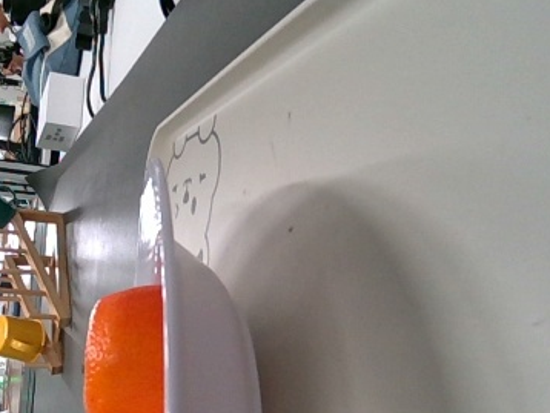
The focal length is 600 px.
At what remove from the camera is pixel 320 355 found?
205 millimetres

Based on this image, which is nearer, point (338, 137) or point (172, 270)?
point (172, 270)

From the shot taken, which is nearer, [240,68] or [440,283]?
[440,283]

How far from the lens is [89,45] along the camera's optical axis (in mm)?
1045

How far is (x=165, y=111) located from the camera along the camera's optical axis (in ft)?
1.540

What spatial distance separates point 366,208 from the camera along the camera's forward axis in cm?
19.4

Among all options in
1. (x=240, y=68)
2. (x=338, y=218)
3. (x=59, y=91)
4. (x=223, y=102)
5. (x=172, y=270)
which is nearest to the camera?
(x=172, y=270)

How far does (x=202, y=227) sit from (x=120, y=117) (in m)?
0.355

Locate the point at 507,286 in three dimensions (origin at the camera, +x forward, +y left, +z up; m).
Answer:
(0.138, -0.051, -0.018)

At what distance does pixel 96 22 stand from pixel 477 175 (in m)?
0.841

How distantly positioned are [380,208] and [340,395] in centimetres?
6.1

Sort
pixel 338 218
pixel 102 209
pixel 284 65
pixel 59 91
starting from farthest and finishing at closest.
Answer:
1. pixel 59 91
2. pixel 102 209
3. pixel 284 65
4. pixel 338 218

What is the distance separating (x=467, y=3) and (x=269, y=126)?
0.120m

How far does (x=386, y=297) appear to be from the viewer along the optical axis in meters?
0.177

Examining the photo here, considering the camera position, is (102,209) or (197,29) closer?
(197,29)

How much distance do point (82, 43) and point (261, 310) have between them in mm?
918

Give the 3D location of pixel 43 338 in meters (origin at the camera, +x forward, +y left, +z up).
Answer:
(0.907, 0.372, -0.212)

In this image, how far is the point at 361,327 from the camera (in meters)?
0.185

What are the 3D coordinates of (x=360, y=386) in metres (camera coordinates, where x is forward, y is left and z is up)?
(0.180, -0.026, -0.055)

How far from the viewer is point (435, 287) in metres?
0.159

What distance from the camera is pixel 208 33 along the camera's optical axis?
382 mm

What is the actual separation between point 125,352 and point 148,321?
0.044ft

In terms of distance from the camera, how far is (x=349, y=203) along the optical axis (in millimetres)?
203
